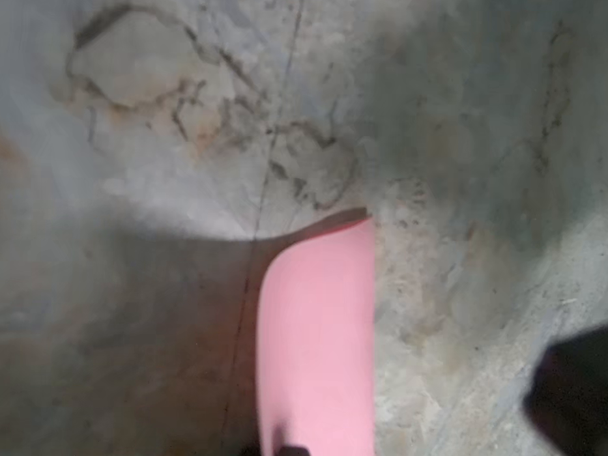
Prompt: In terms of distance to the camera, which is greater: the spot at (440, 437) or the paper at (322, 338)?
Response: spot at (440, 437)

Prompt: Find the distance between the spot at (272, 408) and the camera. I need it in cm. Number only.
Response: 9

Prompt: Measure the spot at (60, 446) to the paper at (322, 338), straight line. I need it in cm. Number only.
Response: 5

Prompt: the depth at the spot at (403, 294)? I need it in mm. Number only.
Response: 114

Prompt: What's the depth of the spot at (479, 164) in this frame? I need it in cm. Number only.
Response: 12

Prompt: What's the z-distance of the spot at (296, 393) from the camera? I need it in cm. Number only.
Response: 10

